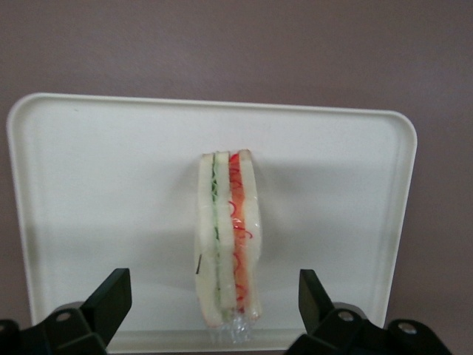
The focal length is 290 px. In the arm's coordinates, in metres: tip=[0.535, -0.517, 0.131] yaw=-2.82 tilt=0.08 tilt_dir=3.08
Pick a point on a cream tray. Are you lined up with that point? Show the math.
Cream tray: at (111, 186)
Where the gripper would land: (216, 231)
Gap right in the image ~ -0.102 m
Gap up in the image ~ 0.027 m
Image right, in the arm's axes = (cos(yaw), sin(yaw)) = (cos(-2.82), sin(-2.82)) = (-0.949, -0.316)
Image up, in the arm's axes = (-sin(yaw), cos(yaw)) = (0.316, -0.949)
Move = gap right * image right + gap up * image up = -0.102 * (-0.949, -0.316) + 0.027 * (0.316, -0.949) = (0.105, 0.007) m
Goal = tip + move = (0.535, -0.517) + (0.105, 0.007) = (0.640, -0.510) m
Distance to move = sqrt(0.105**2 + 0.007**2) = 0.105 m
Lined up (within 0.02 m)? 0.105 >= 0.02, so no
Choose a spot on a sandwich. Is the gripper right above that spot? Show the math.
Sandwich: at (228, 244)
Where the gripper would land: (216, 231)
Gap right in the image ~ 0.008 m
Gap up in the image ~ -0.008 m
Image right, in the arm's axes = (cos(yaw), sin(yaw)) = (cos(-2.82), sin(-2.82)) = (-0.949, -0.316)
Image up, in the arm's axes = (-sin(yaw), cos(yaw)) = (0.316, -0.949)
Move = gap right * image right + gap up * image up = 0.008 * (-0.949, -0.316) + (-0.008) * (0.316, -0.949) = (-0.010, 0.005) m
Goal = tip + move = (0.535, -0.517) + (-0.010, 0.005) = (0.525, -0.512) m
Distance to move = sqrt((-0.010)**2 + 0.005**2) = 0.011 m
Lined up (within 0.02 m)? 0.011 < 0.02, so yes
